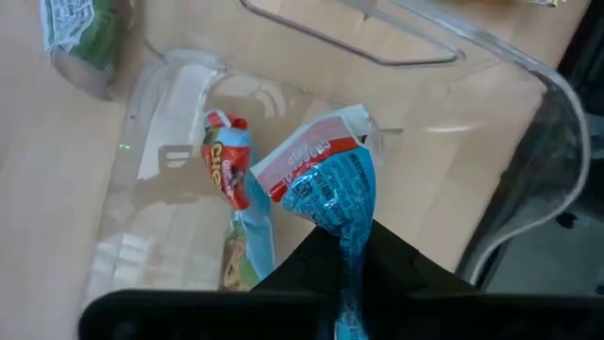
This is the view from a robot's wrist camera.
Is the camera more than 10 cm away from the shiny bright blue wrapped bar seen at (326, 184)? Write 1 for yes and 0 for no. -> 0
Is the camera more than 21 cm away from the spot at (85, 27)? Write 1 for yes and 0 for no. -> 0
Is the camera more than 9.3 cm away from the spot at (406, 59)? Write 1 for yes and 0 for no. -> 1
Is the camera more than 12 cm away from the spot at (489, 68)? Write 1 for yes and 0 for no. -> 1
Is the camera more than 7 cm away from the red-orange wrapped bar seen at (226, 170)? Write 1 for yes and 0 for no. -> 1
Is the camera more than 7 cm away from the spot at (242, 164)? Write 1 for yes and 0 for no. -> 1
